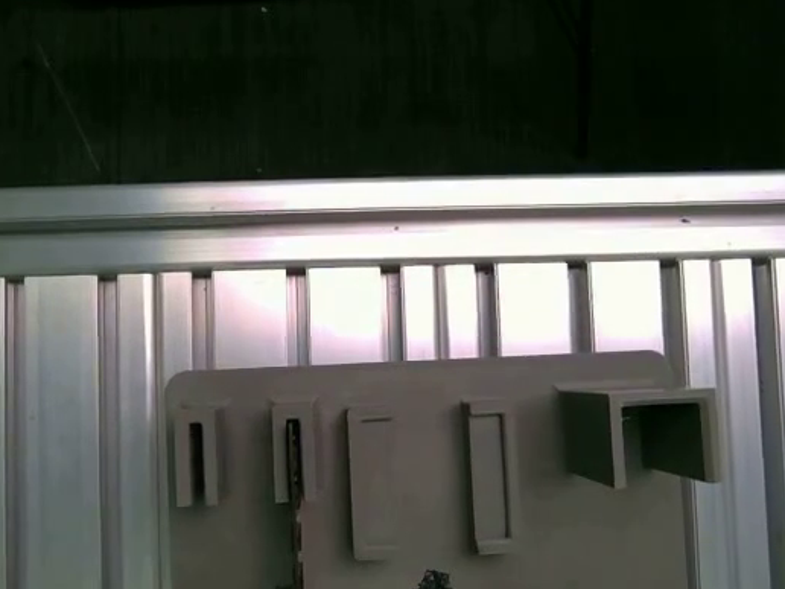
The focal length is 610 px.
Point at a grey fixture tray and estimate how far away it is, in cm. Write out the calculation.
Location: (521, 474)
Endpoints: (172, 541), (683, 519)
Size in the image = sqrt((683 - 172)^2 + (541 - 519)^2) = 511 px
Actual size: about 20.7 cm
Distance from the camera = focal length * actual size / size in the image = 610 * 20.7 / 511 = 24.7 cm
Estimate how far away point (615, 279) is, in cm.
25.4
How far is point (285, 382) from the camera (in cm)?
24.4
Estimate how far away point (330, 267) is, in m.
0.25
